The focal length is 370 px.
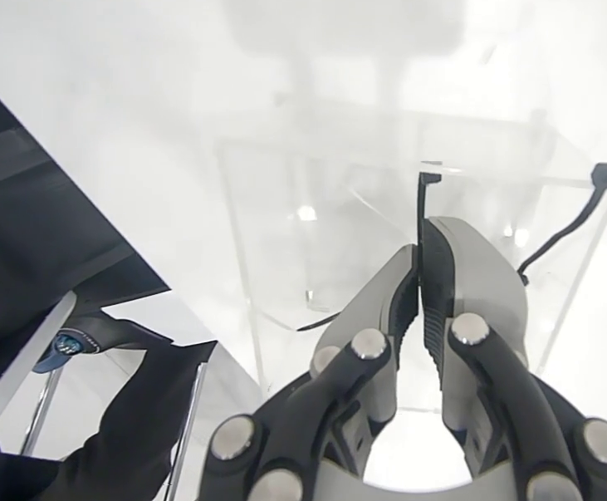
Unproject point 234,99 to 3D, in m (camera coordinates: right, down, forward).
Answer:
(-0.020, -0.049, 0.131)

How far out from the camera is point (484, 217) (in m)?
0.124

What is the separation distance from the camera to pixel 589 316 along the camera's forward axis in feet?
0.431

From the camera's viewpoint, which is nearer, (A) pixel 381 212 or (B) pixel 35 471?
(A) pixel 381 212

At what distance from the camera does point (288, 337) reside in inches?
7.38

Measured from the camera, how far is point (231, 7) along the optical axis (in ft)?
0.379

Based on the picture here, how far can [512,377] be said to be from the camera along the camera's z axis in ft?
0.219

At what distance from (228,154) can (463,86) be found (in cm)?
8.4

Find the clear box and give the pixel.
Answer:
(247,246)

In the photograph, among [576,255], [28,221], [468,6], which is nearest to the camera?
[468,6]

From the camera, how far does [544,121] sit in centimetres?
10.0

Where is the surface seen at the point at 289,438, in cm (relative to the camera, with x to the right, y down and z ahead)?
(-0.2, 3.4, 7.2)

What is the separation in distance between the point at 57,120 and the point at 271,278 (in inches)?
3.45

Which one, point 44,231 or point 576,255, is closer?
point 576,255

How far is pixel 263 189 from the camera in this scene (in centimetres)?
14.6

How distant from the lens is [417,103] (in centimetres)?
11.1

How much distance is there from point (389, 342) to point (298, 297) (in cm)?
8.9

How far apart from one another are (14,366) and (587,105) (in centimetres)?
55.5
